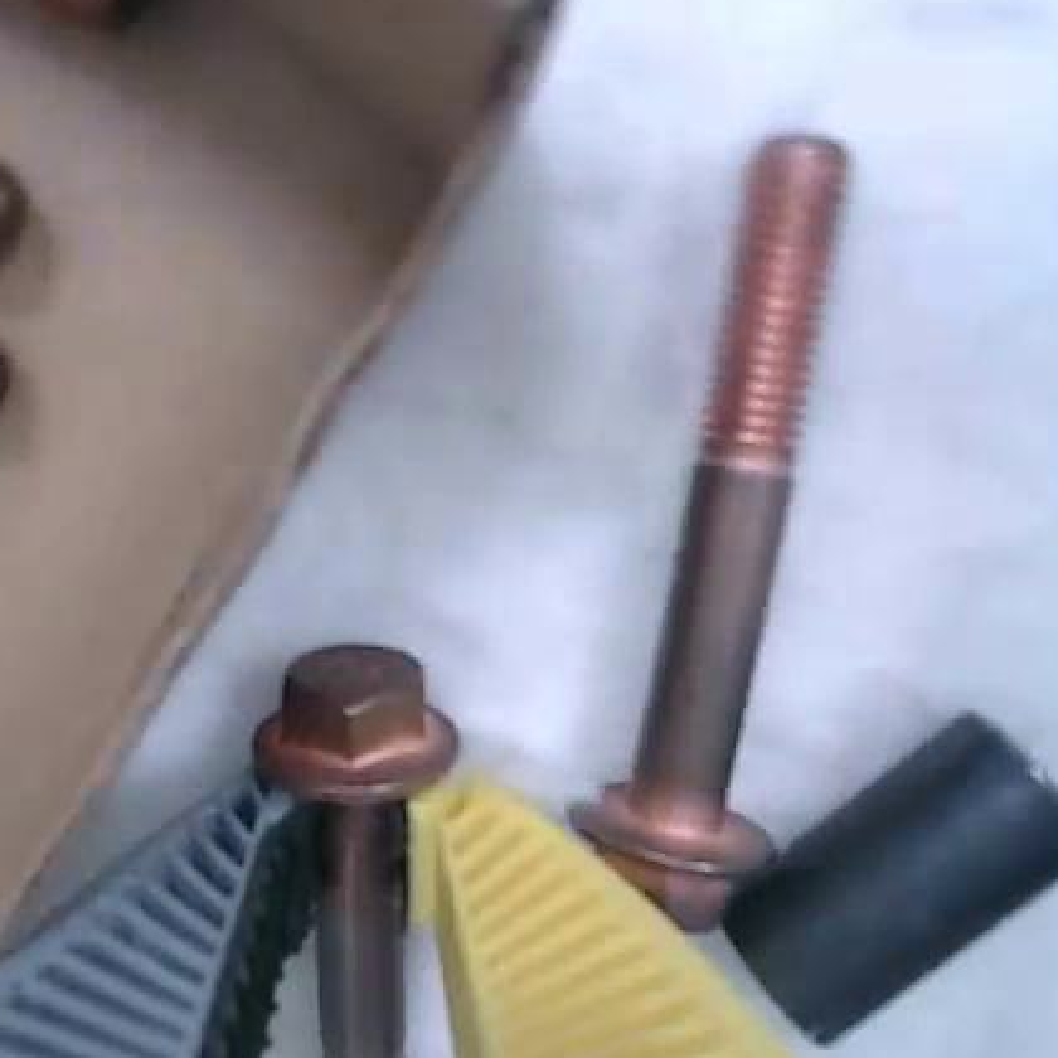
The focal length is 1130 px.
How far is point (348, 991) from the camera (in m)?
0.133
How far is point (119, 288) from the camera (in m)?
0.137
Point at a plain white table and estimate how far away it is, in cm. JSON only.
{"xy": [1011, 285], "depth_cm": 12.1}
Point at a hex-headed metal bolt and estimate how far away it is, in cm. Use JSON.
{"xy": [356, 724], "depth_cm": 11.7}
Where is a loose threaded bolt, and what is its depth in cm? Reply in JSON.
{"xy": [724, 487], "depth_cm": 12.7}
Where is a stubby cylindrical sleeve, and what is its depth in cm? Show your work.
Position in the image: (910, 872)
Endpoints: (760, 980), (1041, 775)
Size in pixels = √((1041 - 760)² + (980 - 775)²) = 348 px
True size ≈ 4.1 cm
Distance = focal length · true size / size in pixels = 1130 · 4.1 / 348 = 13.3 cm
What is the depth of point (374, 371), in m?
0.134
